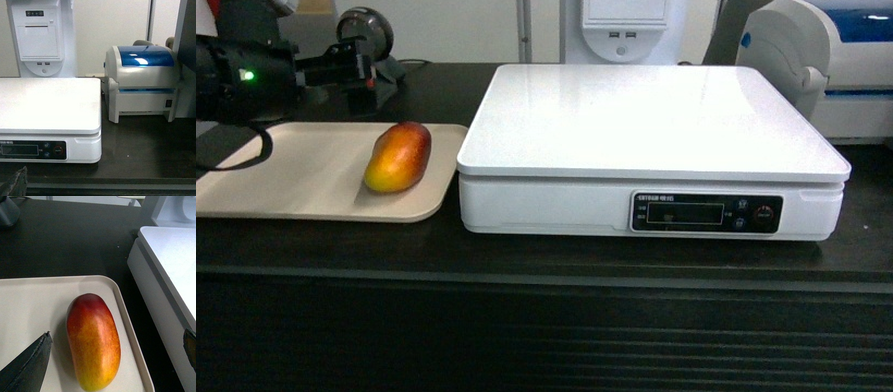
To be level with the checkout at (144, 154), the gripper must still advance 301 millimeters.
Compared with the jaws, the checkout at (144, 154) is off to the right.
